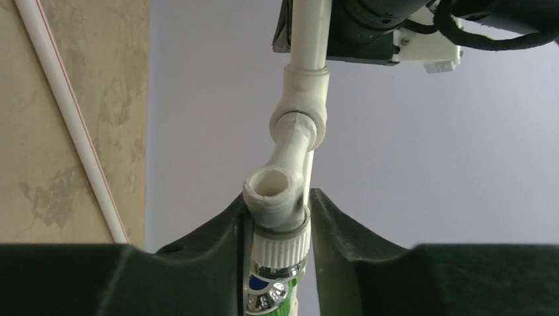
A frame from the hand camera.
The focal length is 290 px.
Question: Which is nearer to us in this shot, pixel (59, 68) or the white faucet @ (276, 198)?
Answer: white faucet @ (276, 198)

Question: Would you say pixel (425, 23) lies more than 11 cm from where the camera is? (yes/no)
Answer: yes

